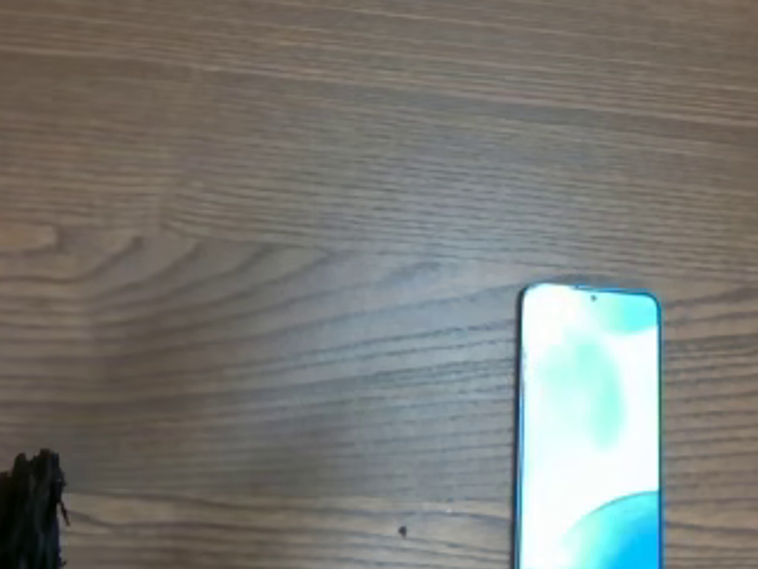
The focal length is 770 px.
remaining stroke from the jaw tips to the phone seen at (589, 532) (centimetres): 20.3
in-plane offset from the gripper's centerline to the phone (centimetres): 7.7 right; 22.0 down
